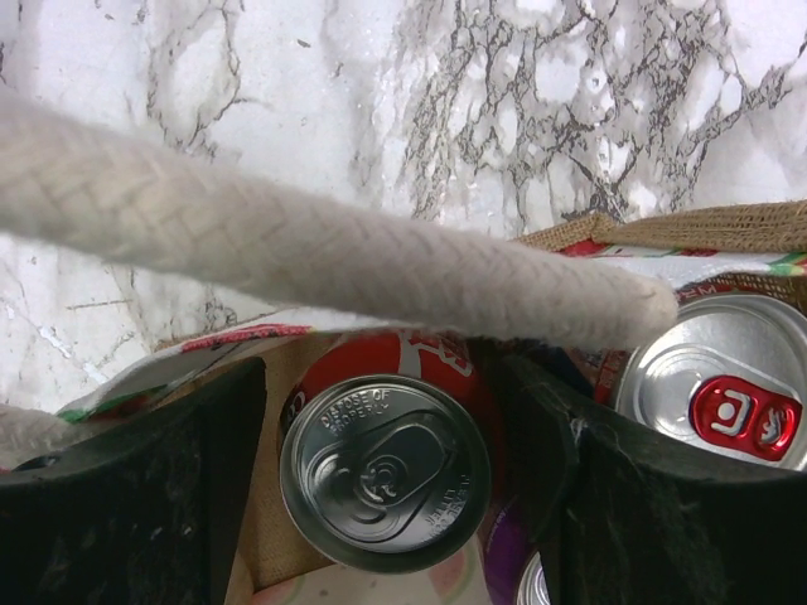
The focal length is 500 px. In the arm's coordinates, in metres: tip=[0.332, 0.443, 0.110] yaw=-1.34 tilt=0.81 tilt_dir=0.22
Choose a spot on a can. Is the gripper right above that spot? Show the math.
Can: at (387, 478)
Where the gripper would land: (383, 365)
Error right in the image ≈ 0.002 m
Error up in the image ≈ -0.019 m
Image right, in the arm's axes = (cos(yaw), sin(yaw)) = (cos(-1.34), sin(-1.34)) = (0.229, -0.973)
Image up, in the arm's axes = (-sin(yaw), cos(yaw)) = (0.973, 0.229)
Move = error right * image right + error up * image up = 0.002 * (0.229, -0.973) + (-0.019) * (0.973, 0.229) = (-0.018, -0.006) m
New position = tip + move = (0.332, 0.443) + (-0.018, -0.006) = (0.314, 0.437) m
Distance to move = sqrt((-0.018)^2 + (-0.006)^2) = 0.019 m
Lined up (within 0.02 m)? 0.019 < 0.02, so yes
